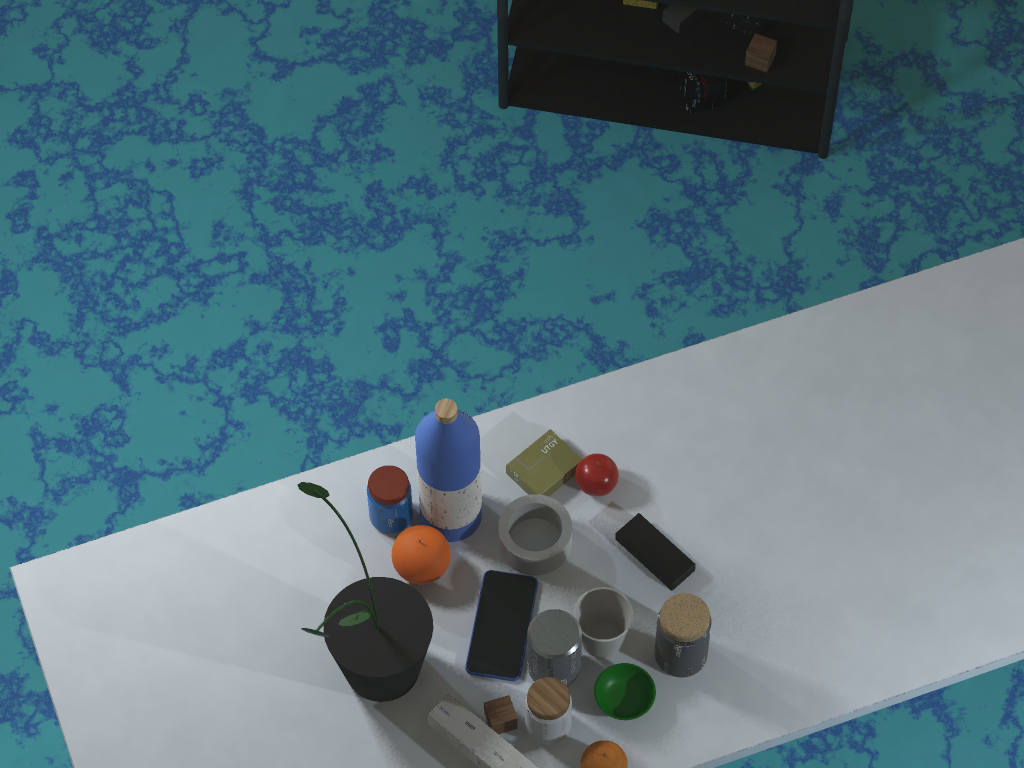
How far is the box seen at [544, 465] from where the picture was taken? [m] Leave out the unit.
4.32

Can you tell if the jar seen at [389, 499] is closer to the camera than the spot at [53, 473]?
Yep

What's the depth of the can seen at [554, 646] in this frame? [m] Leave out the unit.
4.09

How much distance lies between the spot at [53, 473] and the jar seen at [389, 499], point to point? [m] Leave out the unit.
1.12

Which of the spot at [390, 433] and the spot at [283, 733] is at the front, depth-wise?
spot at [283, 733]

